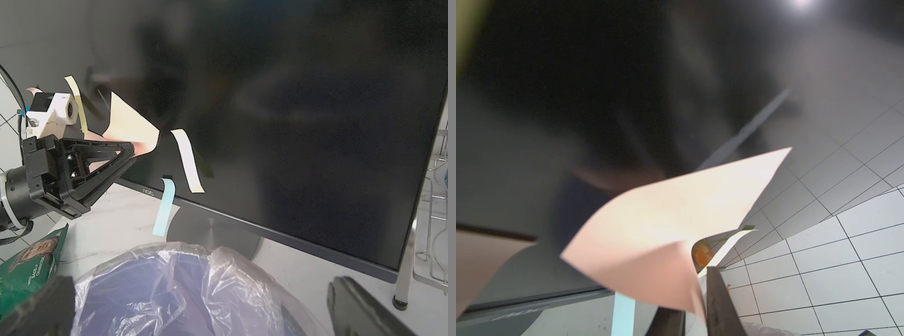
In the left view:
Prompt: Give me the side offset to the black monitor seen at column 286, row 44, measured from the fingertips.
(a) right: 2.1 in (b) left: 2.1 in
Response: (a) right: 2.1 in

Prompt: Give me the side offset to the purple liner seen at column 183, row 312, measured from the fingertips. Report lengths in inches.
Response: left: 0.7 in

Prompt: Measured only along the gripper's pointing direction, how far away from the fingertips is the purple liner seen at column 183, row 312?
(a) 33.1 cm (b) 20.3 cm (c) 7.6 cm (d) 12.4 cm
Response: (c) 7.6 cm

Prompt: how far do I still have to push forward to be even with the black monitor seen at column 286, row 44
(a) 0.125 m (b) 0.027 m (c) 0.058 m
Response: (a) 0.125 m

